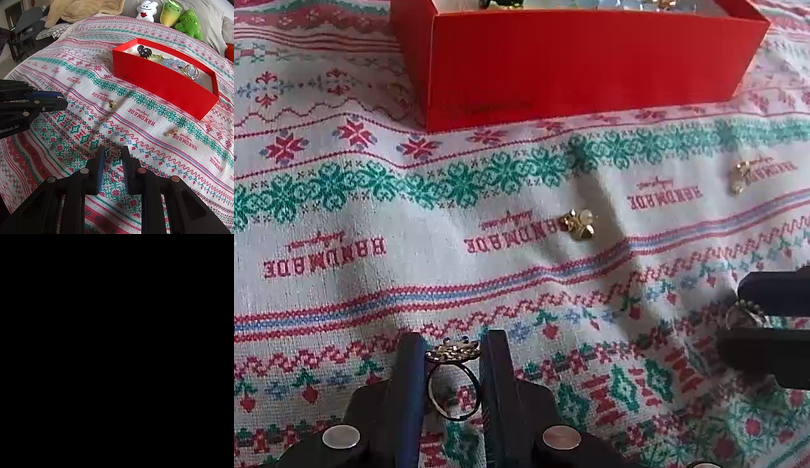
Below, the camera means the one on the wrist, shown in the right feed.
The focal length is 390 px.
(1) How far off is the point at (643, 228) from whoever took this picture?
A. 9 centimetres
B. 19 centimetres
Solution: B
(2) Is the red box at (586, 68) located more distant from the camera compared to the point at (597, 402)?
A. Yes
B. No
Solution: A
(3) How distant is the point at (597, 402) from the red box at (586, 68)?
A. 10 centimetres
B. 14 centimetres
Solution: B
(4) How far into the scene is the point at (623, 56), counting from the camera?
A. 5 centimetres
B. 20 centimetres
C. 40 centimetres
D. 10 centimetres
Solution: B
